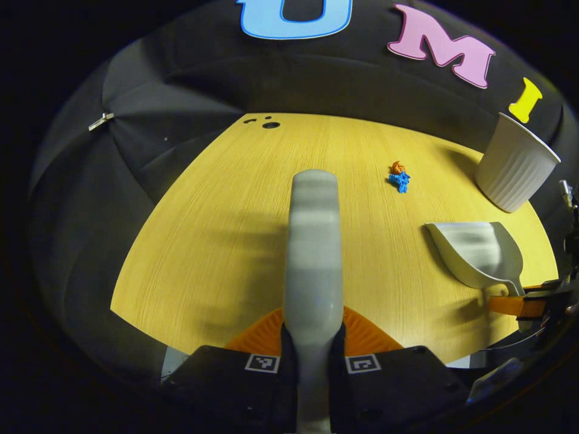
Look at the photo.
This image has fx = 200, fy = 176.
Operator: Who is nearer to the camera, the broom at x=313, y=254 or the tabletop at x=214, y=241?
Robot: the broom
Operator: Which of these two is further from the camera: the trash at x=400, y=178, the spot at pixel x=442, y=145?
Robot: the spot at pixel x=442, y=145
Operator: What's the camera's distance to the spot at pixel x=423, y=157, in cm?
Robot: About 40.2 centimeters from the camera.
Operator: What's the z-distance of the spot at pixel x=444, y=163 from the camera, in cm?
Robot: Close to 38.7 centimeters.
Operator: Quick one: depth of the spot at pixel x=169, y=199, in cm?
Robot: It's about 34.1 centimeters away.
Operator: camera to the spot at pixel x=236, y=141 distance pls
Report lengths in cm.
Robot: The spot at pixel x=236, y=141 sits about 47.1 centimeters away.
